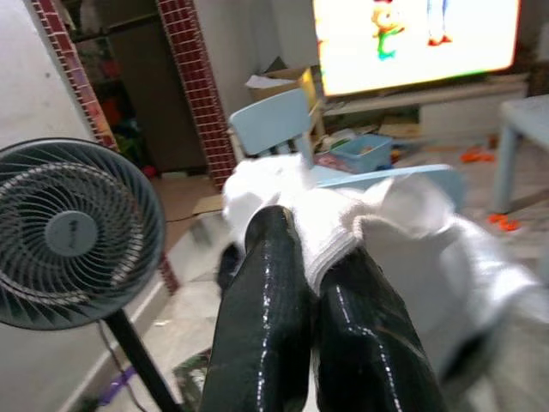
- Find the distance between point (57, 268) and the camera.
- Maybe 0.476 m.
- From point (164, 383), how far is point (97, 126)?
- Estimated: 0.846 m.
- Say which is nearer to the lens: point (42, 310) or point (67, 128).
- Point (42, 310) is nearer the lens.
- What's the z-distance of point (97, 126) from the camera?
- Somewhere near 1.141 m.
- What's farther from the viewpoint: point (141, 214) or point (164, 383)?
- Point (164, 383), it's more distant.
